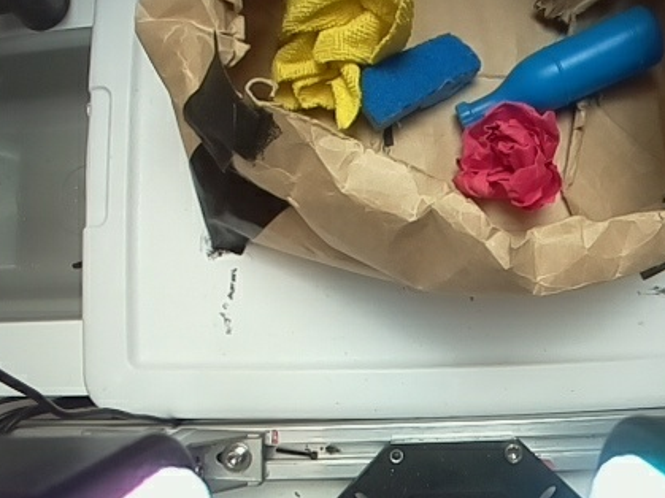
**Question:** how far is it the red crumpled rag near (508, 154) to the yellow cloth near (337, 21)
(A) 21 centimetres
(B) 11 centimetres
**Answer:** (B)

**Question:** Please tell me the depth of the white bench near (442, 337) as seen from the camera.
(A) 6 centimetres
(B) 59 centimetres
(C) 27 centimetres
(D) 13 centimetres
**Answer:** (C)

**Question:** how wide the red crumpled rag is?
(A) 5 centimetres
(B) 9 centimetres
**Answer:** (A)

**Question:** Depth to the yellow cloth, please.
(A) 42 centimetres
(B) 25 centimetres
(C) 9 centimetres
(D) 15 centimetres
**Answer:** (B)

